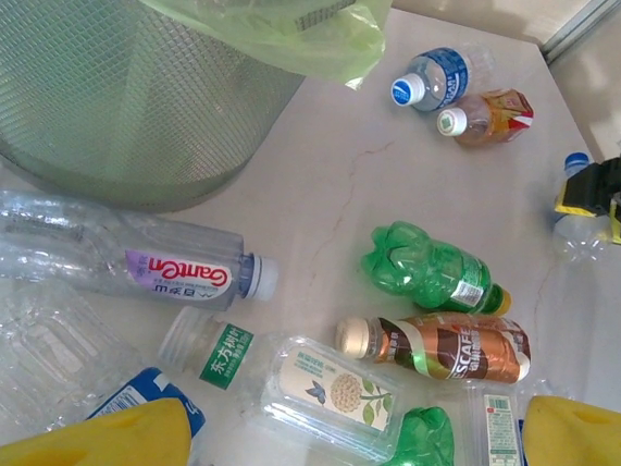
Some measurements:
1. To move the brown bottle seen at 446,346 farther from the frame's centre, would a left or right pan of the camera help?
left
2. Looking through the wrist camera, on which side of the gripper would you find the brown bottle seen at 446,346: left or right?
right
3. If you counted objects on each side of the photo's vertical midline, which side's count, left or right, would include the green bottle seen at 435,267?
right
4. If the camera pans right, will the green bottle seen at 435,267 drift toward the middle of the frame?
yes
